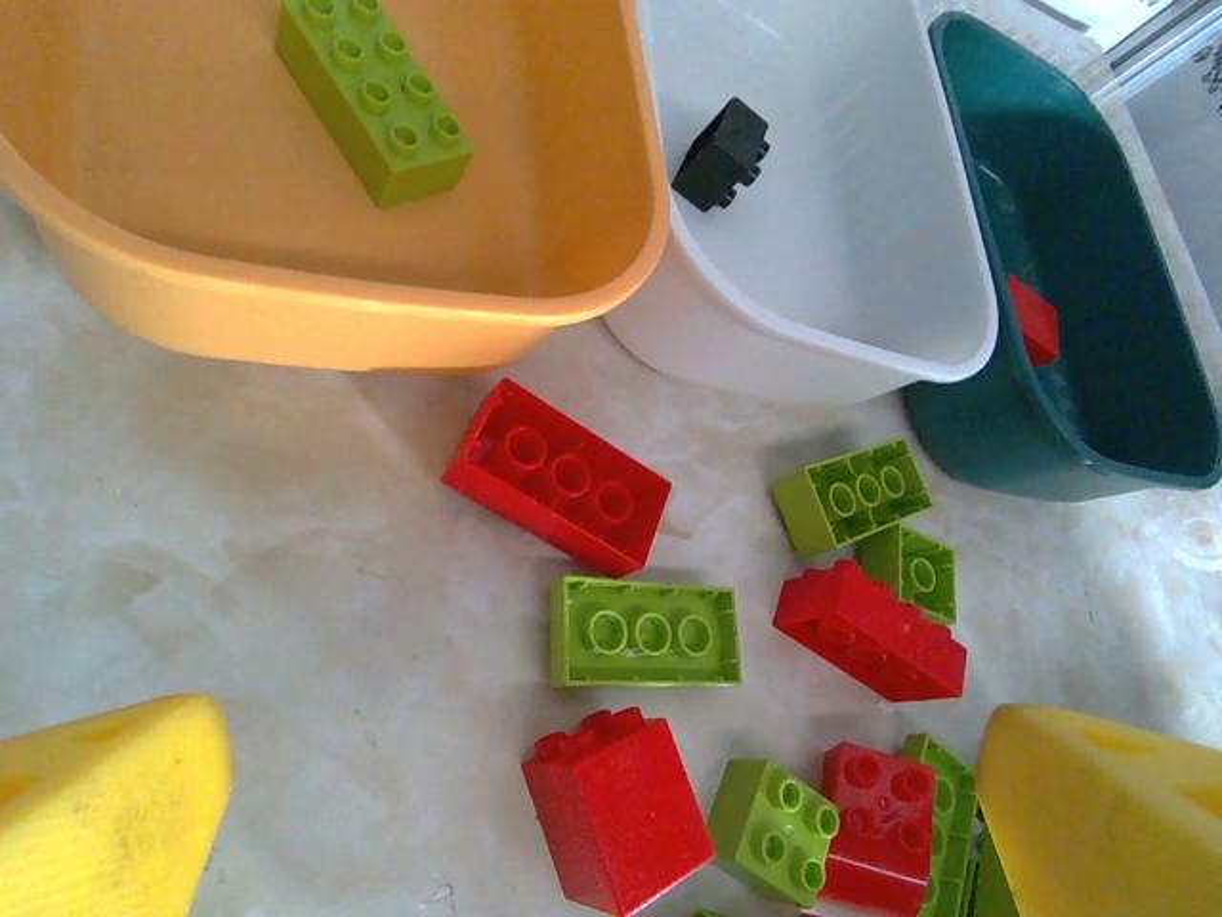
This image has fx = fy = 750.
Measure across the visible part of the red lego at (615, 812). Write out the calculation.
Real size ≈ 4.3 cm
Edge pixels: (545, 838), (690, 785)
Size in the image = sqrt((690 - 545)^2 + (838 - 785)^2) = 154 px
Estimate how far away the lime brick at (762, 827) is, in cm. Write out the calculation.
Real size ≈ 3.6 cm
Edge pixels: (713, 811), (827, 849)
Size in the image = sqrt((827 - 713)^2 + (849 - 811)^2) = 120 px
Distance = focal length * real size / size in the image = 750 * 3.6 / 120 = 22.5 cm
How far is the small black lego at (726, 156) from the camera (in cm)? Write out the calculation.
Real size ≈ 4.3 cm
Edge pixels: (690, 200), (760, 118)
Size in the image = sqrt((760 - 690)^2 + (200 - 118)^2) = 108 px
Distance = focal length * real size / size in the image = 750 * 4.3 / 108 = 29.9 cm
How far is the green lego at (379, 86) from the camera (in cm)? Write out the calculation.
Real size ≈ 3.6 cm
Edge pixels: (323, 124), (415, 63)
Size in the image = sqrt((415 - 323)^2 + (124 - 63)^2) = 110 px
Distance = focal length * real size / size in the image = 750 * 3.6 / 110 = 24.5 cm
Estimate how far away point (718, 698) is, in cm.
25.1
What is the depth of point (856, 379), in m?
0.268
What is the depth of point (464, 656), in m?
0.213
